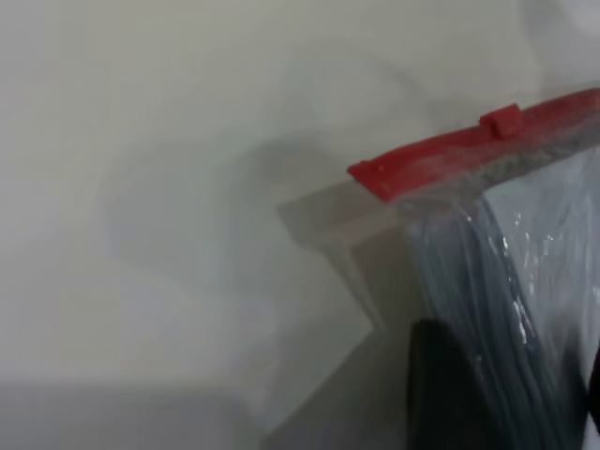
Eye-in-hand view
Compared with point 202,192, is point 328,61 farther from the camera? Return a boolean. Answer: true
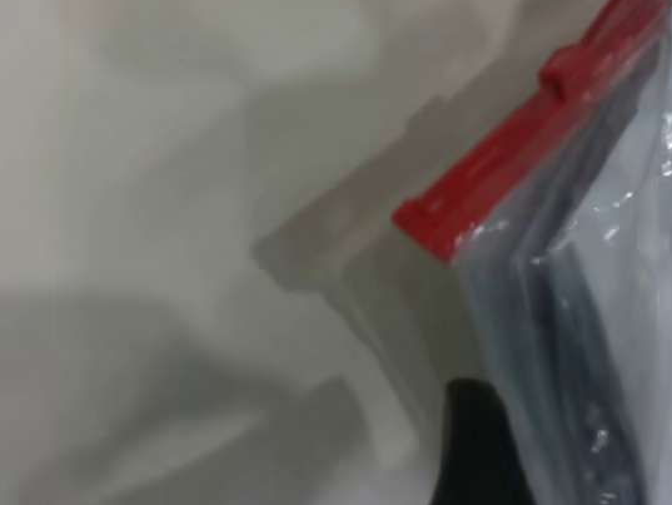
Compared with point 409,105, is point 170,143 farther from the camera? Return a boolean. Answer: false
